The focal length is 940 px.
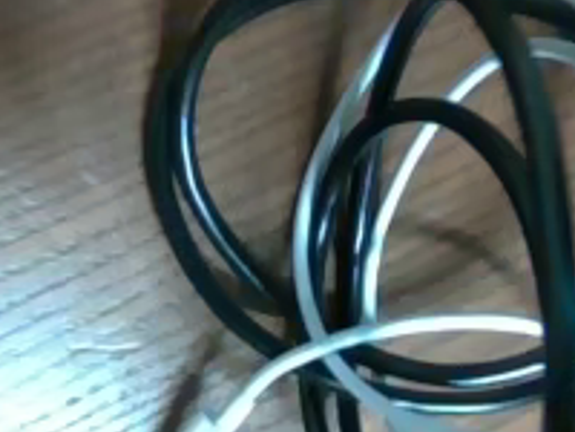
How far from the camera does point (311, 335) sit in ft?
0.598

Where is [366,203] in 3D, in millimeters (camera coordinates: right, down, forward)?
(15, -2, 185)

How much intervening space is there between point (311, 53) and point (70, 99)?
4.9 cm

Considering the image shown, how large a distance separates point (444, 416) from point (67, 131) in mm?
98

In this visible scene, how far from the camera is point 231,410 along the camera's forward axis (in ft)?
0.593

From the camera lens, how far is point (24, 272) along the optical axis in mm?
165

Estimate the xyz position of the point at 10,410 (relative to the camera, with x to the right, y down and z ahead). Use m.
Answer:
(-0.052, 0.036, 0.167)

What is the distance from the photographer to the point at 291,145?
185mm

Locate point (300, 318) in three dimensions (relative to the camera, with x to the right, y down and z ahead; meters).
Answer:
(0.002, 0.020, 0.186)

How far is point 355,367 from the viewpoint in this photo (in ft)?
0.616

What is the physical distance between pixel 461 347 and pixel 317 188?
0.181ft

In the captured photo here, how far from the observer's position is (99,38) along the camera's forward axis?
165 mm

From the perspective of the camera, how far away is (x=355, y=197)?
0.185m

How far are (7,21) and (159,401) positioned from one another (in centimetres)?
7.7

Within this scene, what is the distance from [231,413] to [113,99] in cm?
6.4

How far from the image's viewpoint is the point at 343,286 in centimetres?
18.7

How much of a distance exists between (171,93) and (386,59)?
4.2 centimetres

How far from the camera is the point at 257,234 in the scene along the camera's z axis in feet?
0.606
